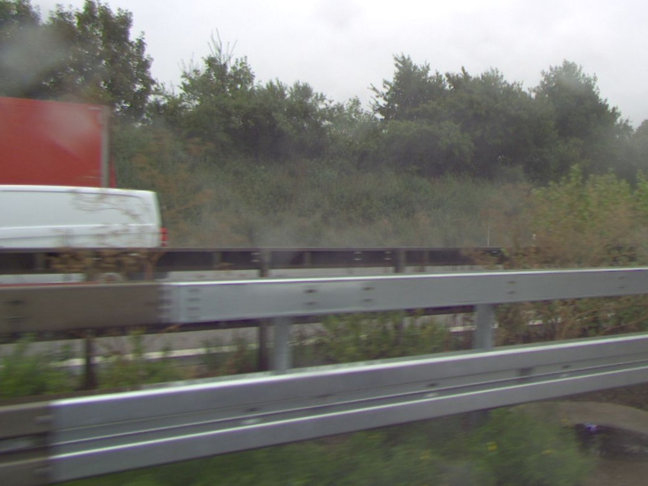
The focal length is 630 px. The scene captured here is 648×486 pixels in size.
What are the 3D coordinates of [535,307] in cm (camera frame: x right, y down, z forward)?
(183, 53, 532)

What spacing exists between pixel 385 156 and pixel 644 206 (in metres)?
28.6

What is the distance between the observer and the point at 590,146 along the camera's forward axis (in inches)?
1597

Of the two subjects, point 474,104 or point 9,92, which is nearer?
point 9,92

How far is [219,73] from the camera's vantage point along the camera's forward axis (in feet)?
113

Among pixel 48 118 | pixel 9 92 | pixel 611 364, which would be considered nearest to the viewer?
pixel 611 364

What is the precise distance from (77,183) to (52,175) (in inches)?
20.2

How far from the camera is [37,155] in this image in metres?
14.0

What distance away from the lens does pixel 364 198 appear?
30.9m

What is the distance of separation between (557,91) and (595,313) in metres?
39.0

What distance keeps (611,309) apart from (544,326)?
75cm

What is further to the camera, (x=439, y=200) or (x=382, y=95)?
(x=382, y=95)

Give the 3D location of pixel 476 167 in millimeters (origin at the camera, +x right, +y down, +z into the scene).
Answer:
(9577, -4528, 38614)

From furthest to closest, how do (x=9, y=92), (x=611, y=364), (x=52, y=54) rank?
(x=9, y=92) > (x=52, y=54) > (x=611, y=364)

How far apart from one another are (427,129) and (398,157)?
2528mm

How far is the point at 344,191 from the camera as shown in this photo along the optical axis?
99.9 ft

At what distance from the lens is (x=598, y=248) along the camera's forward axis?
18.0 feet

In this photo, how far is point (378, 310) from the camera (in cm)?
376

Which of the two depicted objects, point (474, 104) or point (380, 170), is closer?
point (380, 170)

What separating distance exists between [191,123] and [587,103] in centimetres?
3501

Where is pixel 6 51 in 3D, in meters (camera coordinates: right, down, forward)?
(-13.48, -7.90, 28.03)

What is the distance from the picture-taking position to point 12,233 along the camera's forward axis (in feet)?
34.4

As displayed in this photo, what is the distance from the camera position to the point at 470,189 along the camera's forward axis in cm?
3379
